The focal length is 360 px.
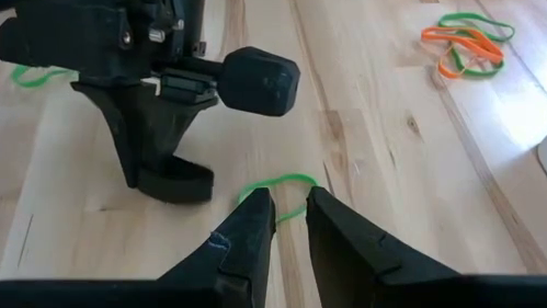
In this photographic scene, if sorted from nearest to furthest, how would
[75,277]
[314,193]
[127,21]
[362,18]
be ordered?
1. [314,193]
2. [127,21]
3. [75,277]
4. [362,18]

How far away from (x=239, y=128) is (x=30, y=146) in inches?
6.35

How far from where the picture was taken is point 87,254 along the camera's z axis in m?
0.227

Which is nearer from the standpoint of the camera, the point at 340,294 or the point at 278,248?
the point at 340,294

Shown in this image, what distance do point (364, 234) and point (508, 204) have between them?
24.9cm

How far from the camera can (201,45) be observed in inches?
8.55

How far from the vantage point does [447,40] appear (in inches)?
14.28

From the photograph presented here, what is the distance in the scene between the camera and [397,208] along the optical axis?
261mm

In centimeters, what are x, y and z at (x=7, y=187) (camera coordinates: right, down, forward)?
(-19.0, 2.4, 24.7)

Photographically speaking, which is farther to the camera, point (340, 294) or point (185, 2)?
point (185, 2)

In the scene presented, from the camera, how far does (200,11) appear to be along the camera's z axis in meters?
0.204

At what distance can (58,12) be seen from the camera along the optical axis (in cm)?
16.8

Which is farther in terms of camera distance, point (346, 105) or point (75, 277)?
point (346, 105)

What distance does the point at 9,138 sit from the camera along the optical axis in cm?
26.8

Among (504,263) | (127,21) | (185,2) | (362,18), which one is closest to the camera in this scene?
(127,21)

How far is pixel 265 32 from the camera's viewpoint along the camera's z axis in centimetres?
35.4

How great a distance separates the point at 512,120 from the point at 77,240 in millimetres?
358

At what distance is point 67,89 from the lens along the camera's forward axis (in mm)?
298

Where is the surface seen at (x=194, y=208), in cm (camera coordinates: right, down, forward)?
(-5.5, 3.8, 25.0)

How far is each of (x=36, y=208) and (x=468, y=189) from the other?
313 mm

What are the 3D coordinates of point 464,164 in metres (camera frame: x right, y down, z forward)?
(0.150, 0.008, 0.285)

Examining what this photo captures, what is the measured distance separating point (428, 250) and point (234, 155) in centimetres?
15.3

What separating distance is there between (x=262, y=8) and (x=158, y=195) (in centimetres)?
23.5
